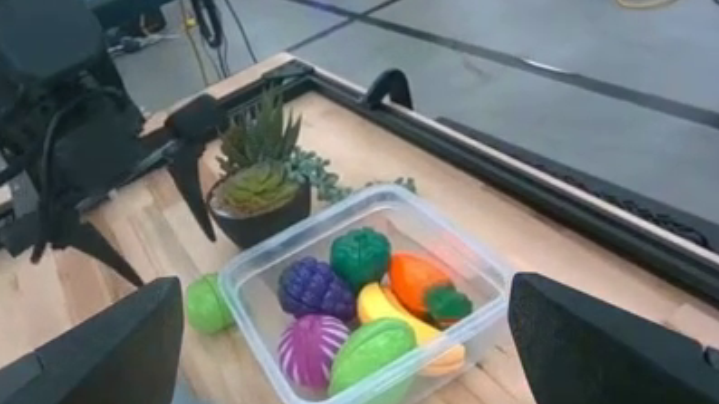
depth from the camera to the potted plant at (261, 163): 54.3cm.
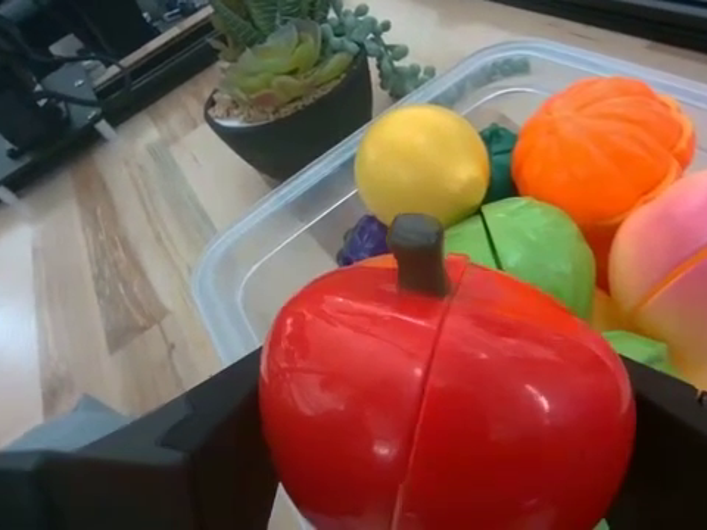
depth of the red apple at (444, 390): 5.7cm.
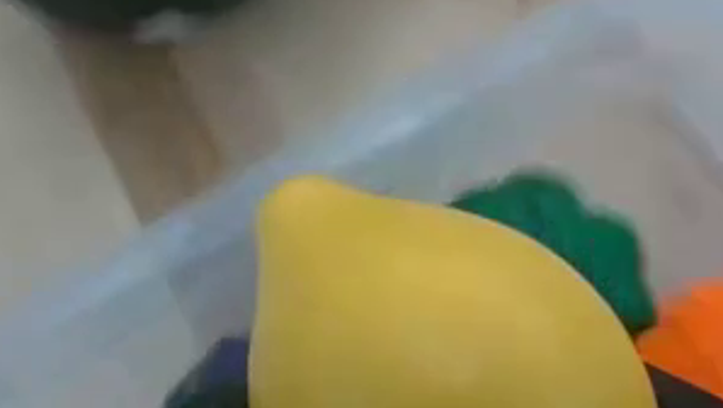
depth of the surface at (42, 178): 20.8cm.
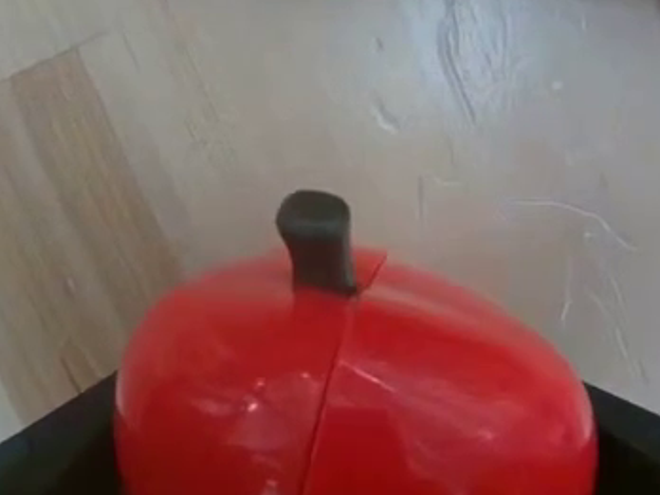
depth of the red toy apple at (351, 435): 5.8cm.
